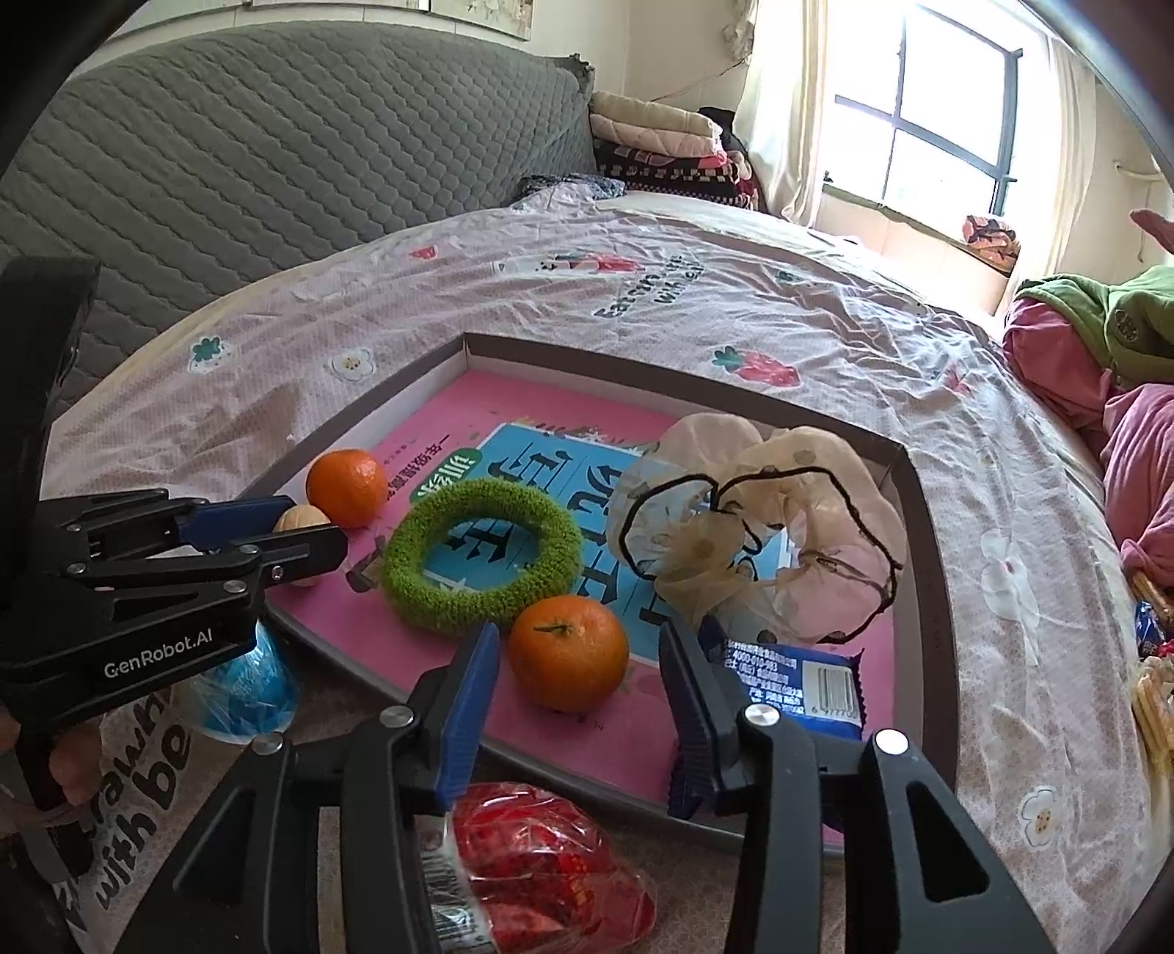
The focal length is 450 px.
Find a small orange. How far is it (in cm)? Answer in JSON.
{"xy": [569, 652], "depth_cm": 12.6}
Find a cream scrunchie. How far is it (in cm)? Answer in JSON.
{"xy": [763, 543], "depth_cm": 16.9}
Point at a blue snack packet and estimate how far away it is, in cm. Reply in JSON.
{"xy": [795, 678], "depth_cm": 12.2}
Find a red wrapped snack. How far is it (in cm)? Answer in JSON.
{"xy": [543, 873], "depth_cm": 6.9}
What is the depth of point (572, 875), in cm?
7.1
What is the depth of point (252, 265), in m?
0.50
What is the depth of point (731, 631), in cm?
14.1
